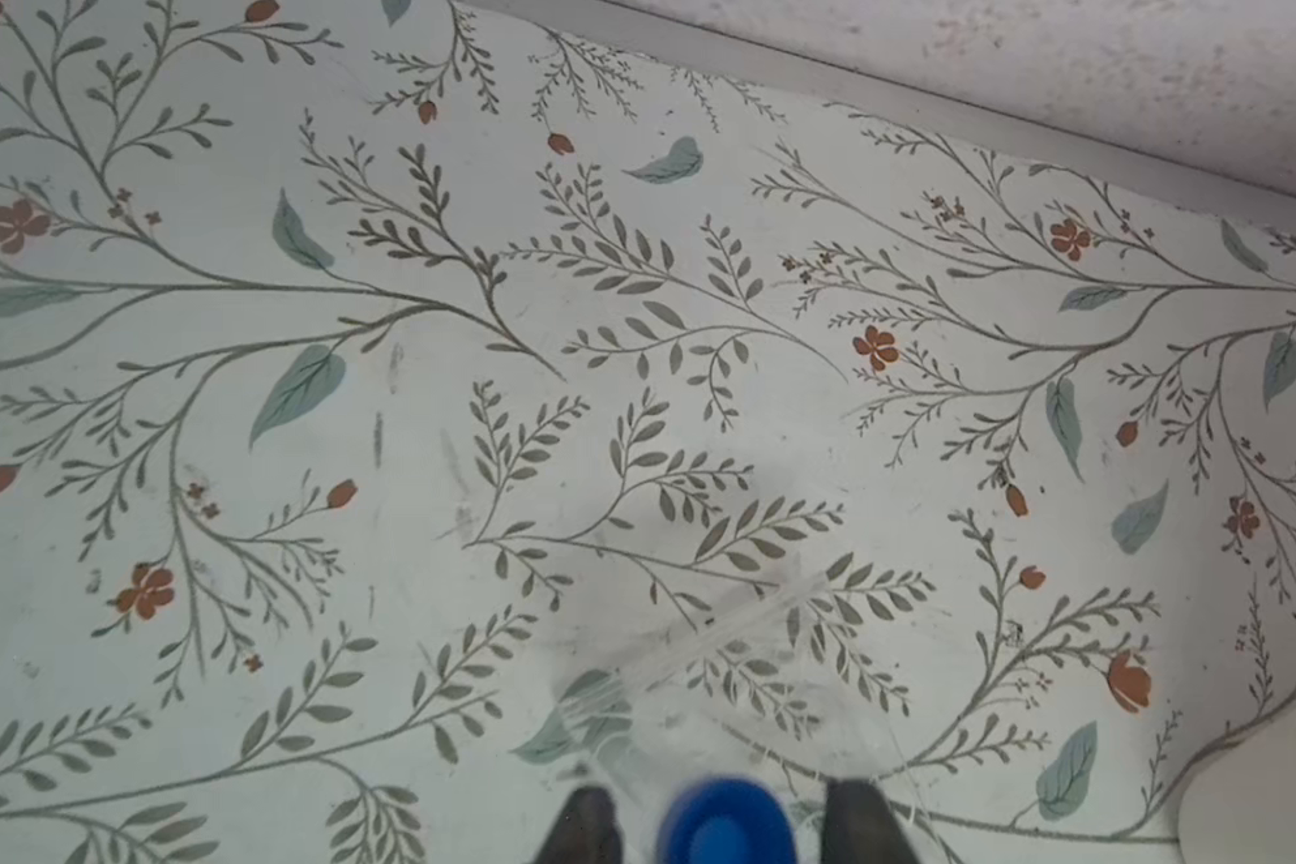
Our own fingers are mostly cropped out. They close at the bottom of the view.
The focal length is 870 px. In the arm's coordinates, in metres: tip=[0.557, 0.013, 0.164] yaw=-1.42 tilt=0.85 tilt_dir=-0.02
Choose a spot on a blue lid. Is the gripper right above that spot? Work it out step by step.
Blue lid: at (723, 839)
Spot straight below the gripper: (726, 840)
Offset right in the picture ≈ -0.001 m
Offset up in the picture ≈ 0.000 m
Picture right, in the arm's axes = (cos(yaw), sin(yaw)) = (cos(-1.42), sin(-1.42)) = (0.150, -0.989)
Picture up, in the arm's axes = (-sin(yaw), cos(yaw)) = (0.989, 0.150)
Move = offset right * picture right + offset up * picture up = -0.001 * (0.150, -0.989) + 0.000 * (0.989, 0.150) = (0.000, 0.001) m
Target = tip + move = (0.557, 0.013) + (0.000, 0.001) = (0.557, 0.014) m
Length of the move = sqrt(0.000^2 + 0.001^2) = 0.001 m
Lined up (within 0.02 m)? 0.001 < 0.02, so yes
